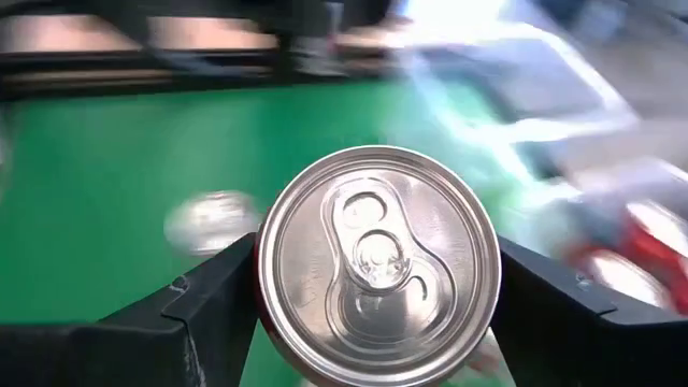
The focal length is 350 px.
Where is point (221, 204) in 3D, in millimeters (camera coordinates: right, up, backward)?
(-97, -9, -280)

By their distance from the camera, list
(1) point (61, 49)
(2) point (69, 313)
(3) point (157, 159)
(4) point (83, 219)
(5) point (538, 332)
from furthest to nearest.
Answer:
1. (1) point (61, 49)
2. (3) point (157, 159)
3. (4) point (83, 219)
4. (2) point (69, 313)
5. (5) point (538, 332)

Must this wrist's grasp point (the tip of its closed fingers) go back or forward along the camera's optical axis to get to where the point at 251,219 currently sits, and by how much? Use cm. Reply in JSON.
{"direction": "forward", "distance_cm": 17.0}

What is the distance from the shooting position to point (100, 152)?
42.5 centimetres

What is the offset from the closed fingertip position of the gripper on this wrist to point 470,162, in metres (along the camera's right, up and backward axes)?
(0.185, 0.065, -0.430)

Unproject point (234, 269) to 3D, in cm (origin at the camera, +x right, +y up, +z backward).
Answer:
(-2.5, -1.7, -8.0)

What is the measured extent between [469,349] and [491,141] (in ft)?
1.824

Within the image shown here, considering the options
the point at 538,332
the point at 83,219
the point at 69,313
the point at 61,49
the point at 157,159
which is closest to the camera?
the point at 538,332

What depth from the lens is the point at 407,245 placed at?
87mm

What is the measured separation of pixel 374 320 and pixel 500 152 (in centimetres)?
55.1

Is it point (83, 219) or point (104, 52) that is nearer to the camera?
point (83, 219)

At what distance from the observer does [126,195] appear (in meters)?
0.400

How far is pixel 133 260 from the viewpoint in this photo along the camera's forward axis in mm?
361

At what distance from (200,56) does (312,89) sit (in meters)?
0.177

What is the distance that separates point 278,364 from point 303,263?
290 millimetres

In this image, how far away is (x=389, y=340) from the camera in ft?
0.268

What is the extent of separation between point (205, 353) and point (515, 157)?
591 millimetres

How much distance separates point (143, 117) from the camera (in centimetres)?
46.7

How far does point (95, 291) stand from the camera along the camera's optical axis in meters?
0.337

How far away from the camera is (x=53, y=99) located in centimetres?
45.3

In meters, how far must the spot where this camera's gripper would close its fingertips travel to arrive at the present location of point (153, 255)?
0.337

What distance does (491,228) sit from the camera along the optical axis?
0.291 feet

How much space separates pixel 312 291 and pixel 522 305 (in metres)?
0.049

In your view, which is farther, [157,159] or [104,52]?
[104,52]

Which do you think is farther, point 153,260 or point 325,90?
point 325,90

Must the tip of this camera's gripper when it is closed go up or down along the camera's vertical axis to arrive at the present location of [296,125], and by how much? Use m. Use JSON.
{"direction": "up", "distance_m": 0.118}

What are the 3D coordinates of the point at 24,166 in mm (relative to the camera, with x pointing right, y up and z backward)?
(-364, 31, -395)
